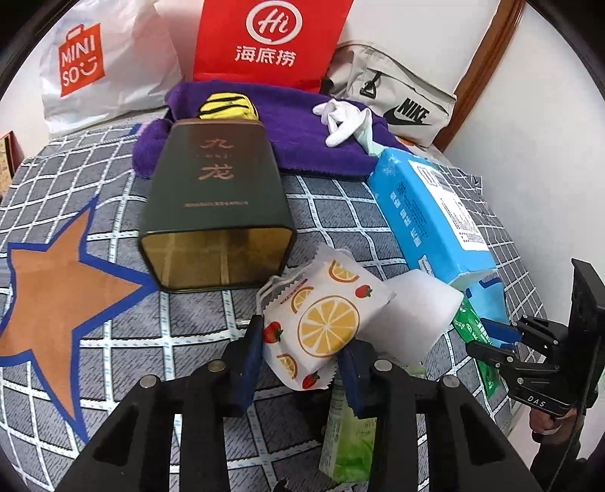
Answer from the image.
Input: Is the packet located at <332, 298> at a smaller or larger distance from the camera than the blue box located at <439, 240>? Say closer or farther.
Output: Closer
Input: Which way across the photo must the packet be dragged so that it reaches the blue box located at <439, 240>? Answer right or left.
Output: Right
